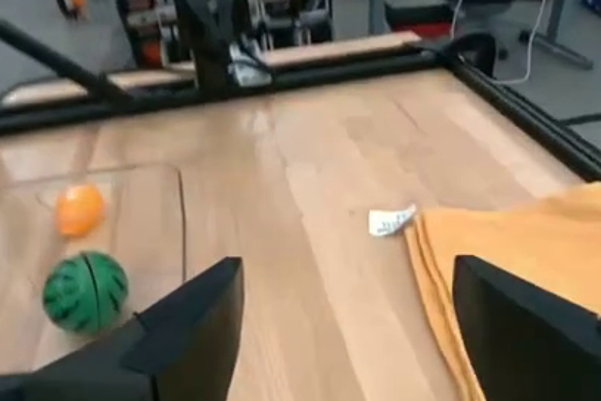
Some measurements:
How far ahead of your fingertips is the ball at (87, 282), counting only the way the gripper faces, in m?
0.213
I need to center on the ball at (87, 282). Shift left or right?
left
